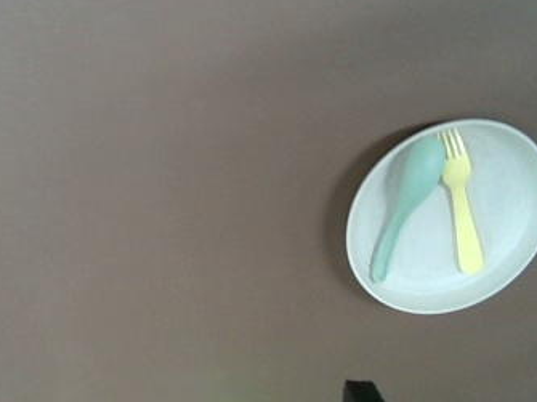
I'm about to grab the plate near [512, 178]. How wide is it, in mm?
roughly 200 mm
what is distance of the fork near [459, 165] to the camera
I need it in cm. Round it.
It's about 56 cm away.
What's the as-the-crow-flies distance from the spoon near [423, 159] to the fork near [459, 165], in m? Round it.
0.04 m or so.
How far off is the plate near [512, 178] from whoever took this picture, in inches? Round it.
It's roughly 23 in from the lens.
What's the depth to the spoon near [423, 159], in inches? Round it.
22 in from the camera.
